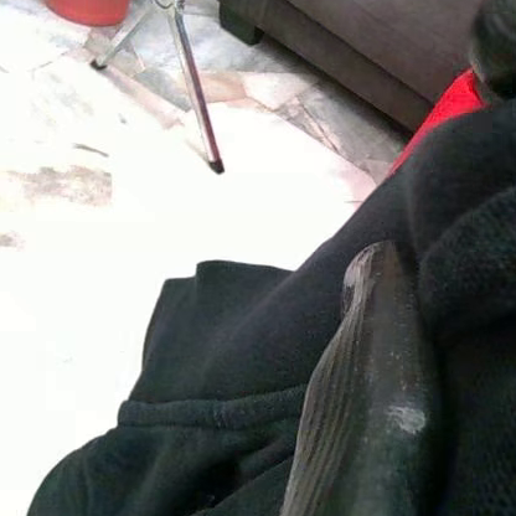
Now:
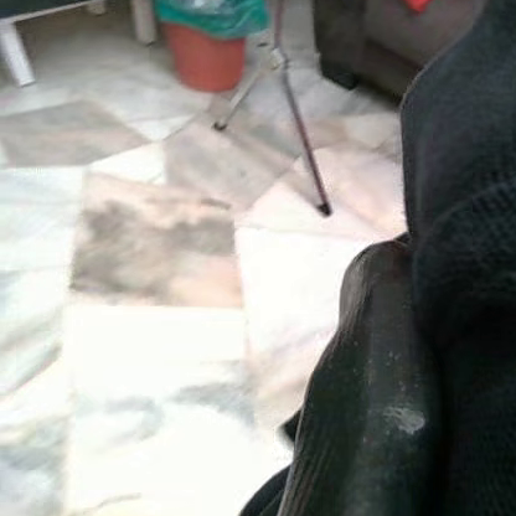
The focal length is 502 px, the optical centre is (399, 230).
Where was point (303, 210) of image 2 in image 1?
[193, 166]
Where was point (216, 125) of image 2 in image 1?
[94, 63]
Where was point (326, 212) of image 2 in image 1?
[219, 170]
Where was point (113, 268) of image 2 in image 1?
out of view
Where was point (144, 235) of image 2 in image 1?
[0, 177]
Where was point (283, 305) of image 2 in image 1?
[166, 264]
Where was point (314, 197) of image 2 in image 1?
[206, 154]
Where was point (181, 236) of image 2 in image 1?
[46, 182]
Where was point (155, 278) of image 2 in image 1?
[13, 225]
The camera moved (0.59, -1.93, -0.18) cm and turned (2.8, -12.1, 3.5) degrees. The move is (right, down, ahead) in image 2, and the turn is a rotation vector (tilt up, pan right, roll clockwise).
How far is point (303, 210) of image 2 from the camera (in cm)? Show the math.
Match in image 1: (193, 166)
Lens distortion: small
With the camera's turn undone = (193, 166) rotated by (-2.8, 12.1, -3.5) degrees = (307, 203)
Disparity in y = 203 - 210 = -7 px, too small to triangulate
Depth ≈ 124.6 cm
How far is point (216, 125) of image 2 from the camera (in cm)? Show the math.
Match in image 1: (94, 63)
Lens distortion: small
With the camera's turn undone = (94, 63) rotated by (-2.8, 12.1, -3.5) degrees = (220, 118)
Disparity in y = 118 - 125 = -7 px, too small to triangulate
Depth ≈ 138.2 cm
